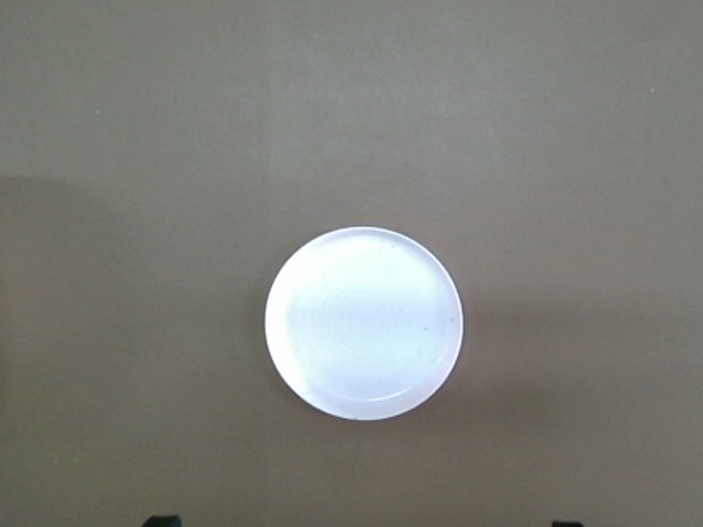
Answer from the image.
**what is distance of the surface at column 626, row 349 to the camera
Use millimeters. Roughly is fine.**
584

**what is distance of the bare pink plate at pixel column 363, row 321 to the camera
Use millimeters. Roughly is fine.**
603

**what is distance of the surface at column 647, row 453 to the camera
Use millimeters. Roughly is fine.**
592

**what is distance of the surface at column 363, row 271 to the camera
Use millimeters. Roughly is fine.**
598

**what is distance of the surface at column 141, row 77 to the camera
Use millimeters. Roughly is fine.**
599

**what is distance of the surface at column 350, row 412 to the camera
Use millimeters. Roughly is fine.**
603

